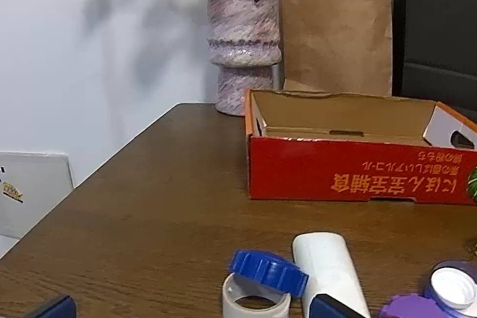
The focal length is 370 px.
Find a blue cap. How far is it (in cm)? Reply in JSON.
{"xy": [267, 269], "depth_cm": 22.2}
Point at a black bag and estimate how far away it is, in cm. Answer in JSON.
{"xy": [459, 36], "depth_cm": 44.7}
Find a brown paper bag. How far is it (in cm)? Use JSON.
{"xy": [335, 31], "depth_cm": 56.2}
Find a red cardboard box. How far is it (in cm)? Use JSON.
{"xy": [377, 184], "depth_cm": 35.1}
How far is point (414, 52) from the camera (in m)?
0.49
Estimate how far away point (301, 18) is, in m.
0.58
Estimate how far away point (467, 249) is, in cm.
28.0
